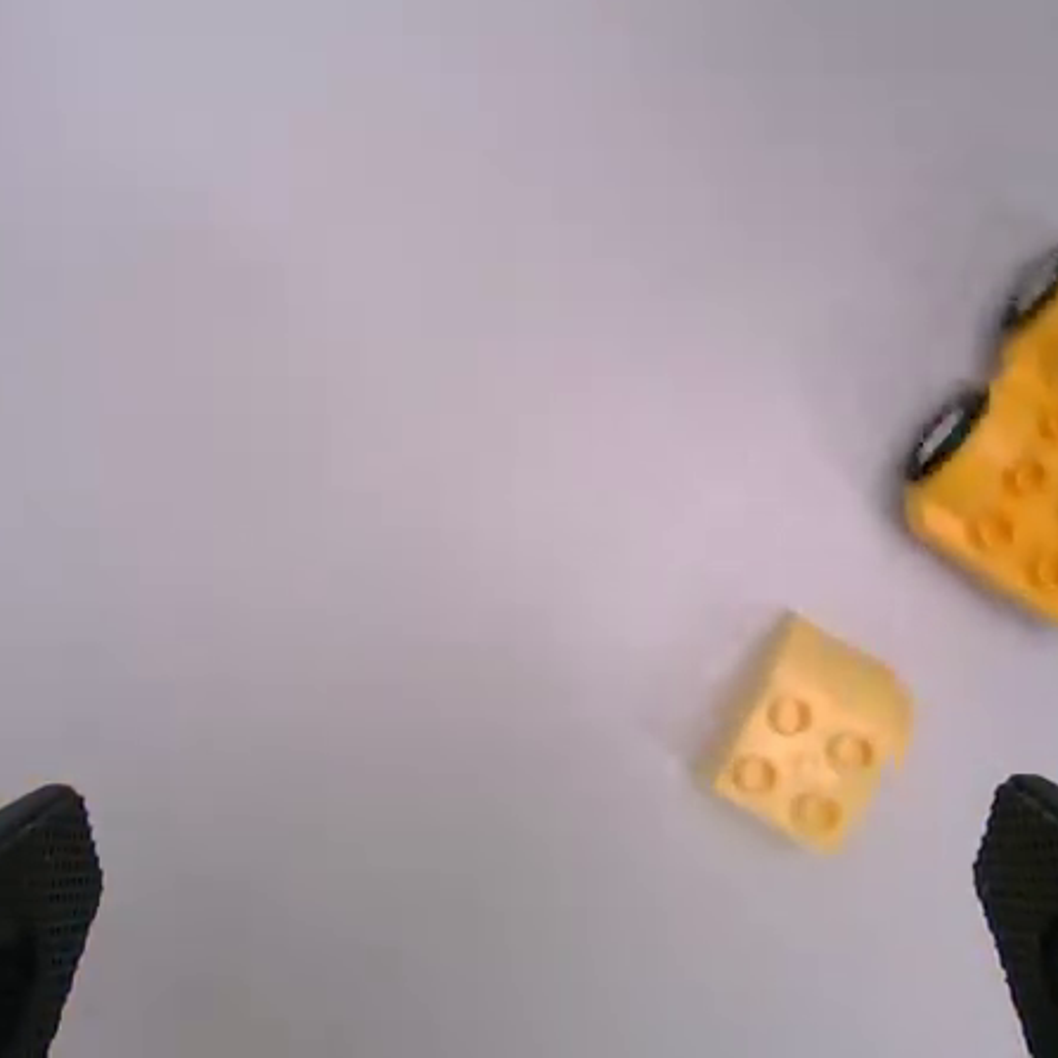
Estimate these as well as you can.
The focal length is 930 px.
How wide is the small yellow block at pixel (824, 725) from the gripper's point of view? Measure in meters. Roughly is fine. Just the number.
0.03
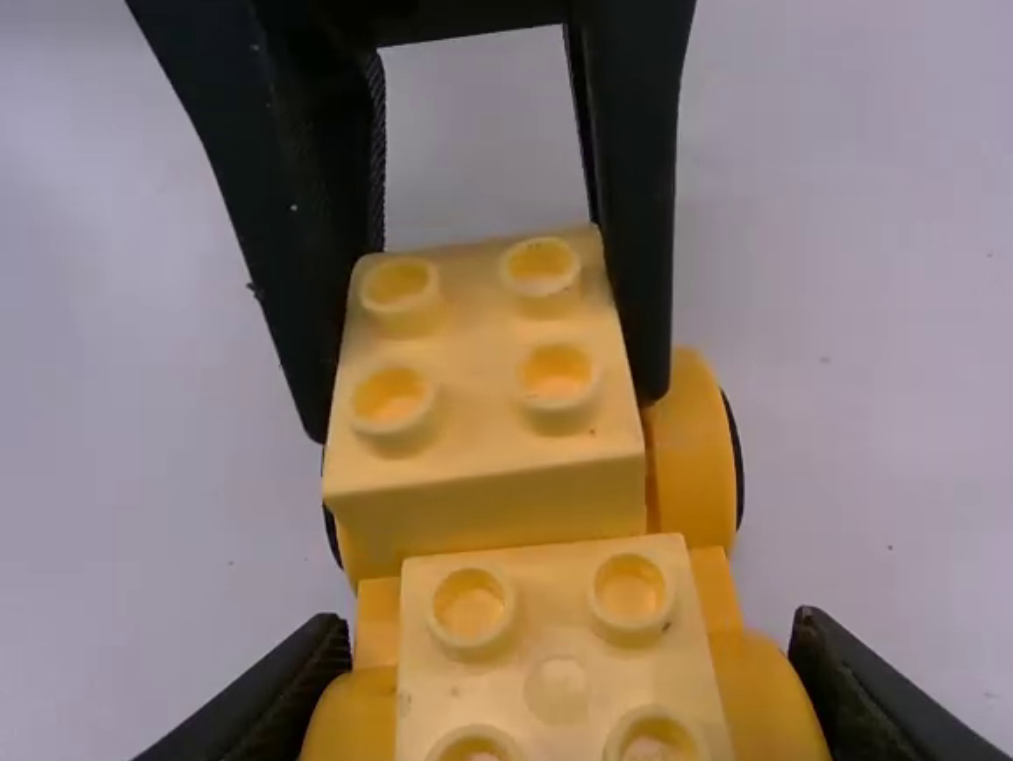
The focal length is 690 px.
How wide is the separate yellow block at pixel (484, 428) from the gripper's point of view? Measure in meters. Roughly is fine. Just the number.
0.03
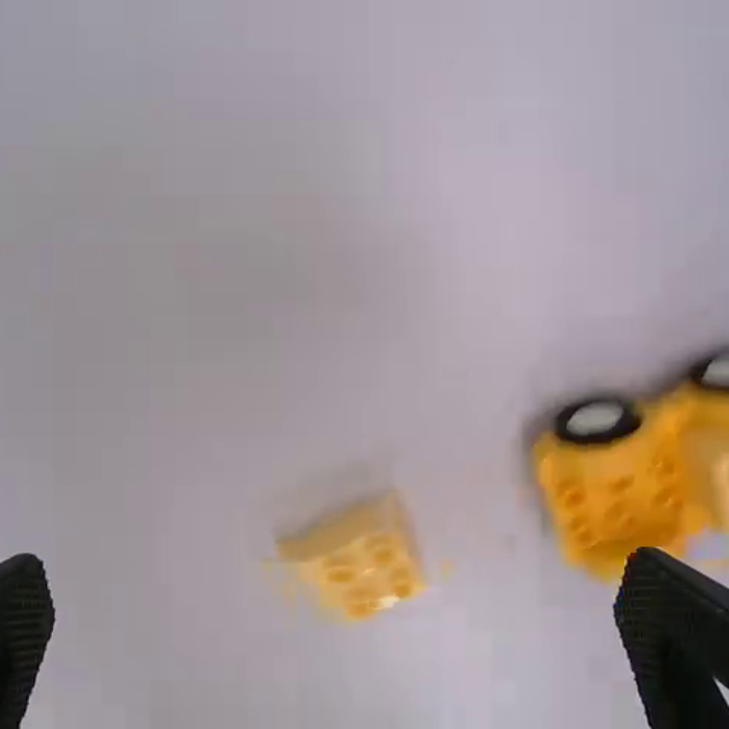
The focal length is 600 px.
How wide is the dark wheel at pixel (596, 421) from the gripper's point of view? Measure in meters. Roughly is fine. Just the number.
0.03
